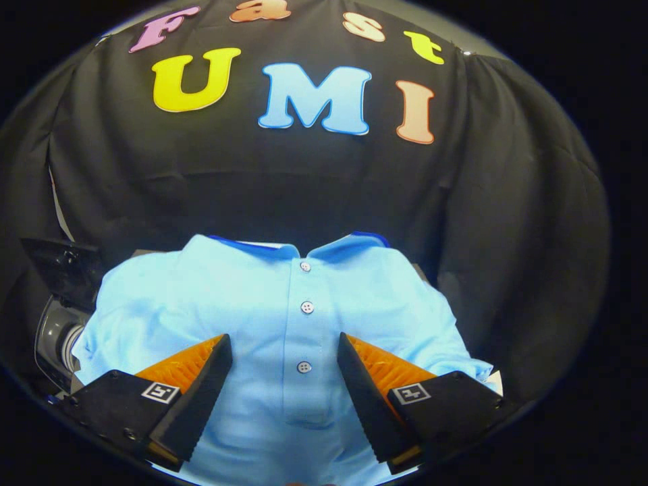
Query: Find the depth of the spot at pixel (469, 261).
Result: 67.7 centimeters
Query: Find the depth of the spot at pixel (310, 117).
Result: 60.3 centimeters
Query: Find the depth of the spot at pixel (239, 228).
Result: 80.0 centimeters
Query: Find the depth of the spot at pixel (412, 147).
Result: 67.2 centimeters
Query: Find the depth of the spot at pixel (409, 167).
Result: 71.5 centimeters
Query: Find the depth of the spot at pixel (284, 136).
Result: 63.4 centimeters
